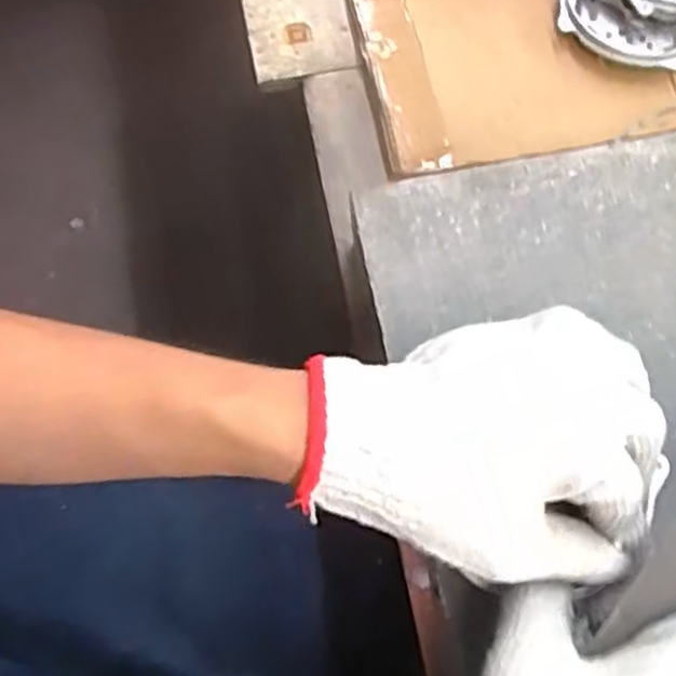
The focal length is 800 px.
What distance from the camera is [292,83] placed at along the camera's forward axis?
565mm

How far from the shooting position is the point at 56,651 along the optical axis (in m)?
0.465

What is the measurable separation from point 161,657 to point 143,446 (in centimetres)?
17.3

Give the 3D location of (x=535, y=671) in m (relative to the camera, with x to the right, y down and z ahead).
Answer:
(0.074, 0.122, 0.305)

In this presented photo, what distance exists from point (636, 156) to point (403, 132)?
0.158 metres

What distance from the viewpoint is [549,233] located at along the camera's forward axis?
436mm

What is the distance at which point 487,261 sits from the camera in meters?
0.434

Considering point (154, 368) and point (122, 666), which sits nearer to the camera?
point (154, 368)

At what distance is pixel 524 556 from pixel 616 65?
0.374m

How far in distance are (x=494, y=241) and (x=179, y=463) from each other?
20.6 centimetres

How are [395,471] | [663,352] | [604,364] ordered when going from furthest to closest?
1. [663,352]
2. [604,364]
3. [395,471]

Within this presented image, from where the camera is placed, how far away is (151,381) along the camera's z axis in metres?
0.333

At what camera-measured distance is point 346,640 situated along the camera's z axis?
553 mm

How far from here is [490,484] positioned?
0.311 meters

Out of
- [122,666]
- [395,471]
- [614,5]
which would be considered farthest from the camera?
[614,5]

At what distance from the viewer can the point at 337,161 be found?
53.8 cm

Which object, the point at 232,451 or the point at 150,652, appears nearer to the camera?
the point at 232,451

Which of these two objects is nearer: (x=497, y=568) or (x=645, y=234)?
(x=497, y=568)

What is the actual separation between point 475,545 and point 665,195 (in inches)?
9.72

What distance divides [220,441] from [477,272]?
17.9 cm

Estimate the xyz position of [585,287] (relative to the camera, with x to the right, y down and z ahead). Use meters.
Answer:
(0.136, -0.028, 0.428)

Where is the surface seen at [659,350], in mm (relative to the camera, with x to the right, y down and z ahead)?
(172, 7, 415)

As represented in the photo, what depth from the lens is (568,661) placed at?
308mm
